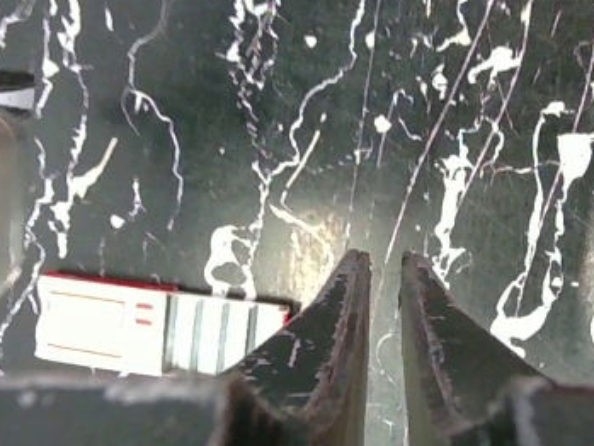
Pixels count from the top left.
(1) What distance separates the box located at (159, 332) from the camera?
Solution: Maybe 31.4 cm.
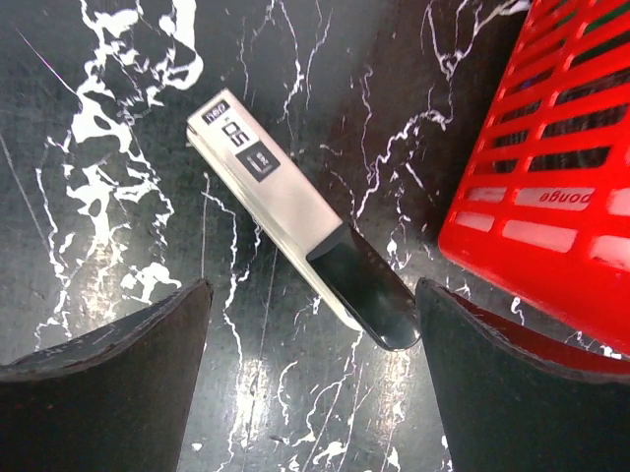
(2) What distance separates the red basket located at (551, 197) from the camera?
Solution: Maybe 14.1 cm.
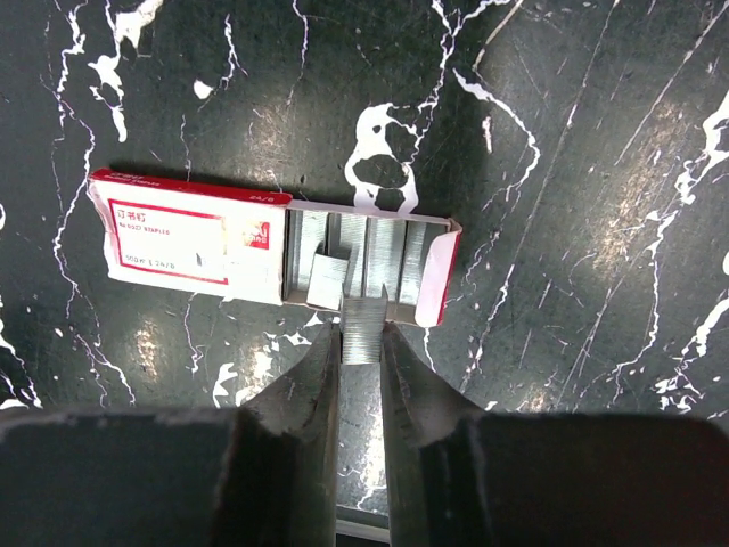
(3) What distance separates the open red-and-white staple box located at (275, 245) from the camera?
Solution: Maybe 15.2 cm.
